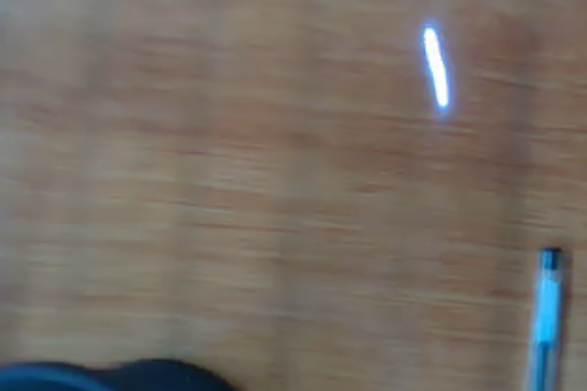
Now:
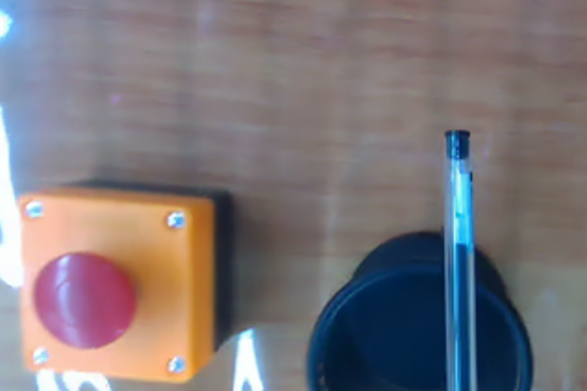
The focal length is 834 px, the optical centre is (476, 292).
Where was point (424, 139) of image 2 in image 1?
[170, 239]
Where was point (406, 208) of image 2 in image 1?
[137, 327]
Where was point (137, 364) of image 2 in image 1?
out of view
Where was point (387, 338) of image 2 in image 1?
out of view
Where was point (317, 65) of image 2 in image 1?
[38, 140]
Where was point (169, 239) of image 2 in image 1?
out of view
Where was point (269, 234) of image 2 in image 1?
out of view
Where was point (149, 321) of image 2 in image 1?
out of view
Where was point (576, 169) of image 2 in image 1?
[368, 279]
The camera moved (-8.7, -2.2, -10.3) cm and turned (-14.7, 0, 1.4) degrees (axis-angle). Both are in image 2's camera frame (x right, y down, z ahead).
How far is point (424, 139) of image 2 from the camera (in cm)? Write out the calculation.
Same point in image 1: (170, 239)
Lens distortion: small
With the camera's turn undone = (170, 239) rotated by (14.7, 0, -1.4) degrees = (151, 24)
Disparity in x = 151 − 424 = -273 px
Pixels from centre = 151 − 476 = -325 px
Depth = (focal length × move right − pixels from centre × move ahead) / disparity = (834 × (-8.7) − (-325) × (-10.3)) / (-273) = (-7255.8 − 3347.5) / (-273) = -10603.3 / (-273) = 38.8 cm
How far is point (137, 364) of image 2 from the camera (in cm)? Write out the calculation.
Same point in image 1: out of view, so can't triangulate
Depth ≈ 35.0 cm
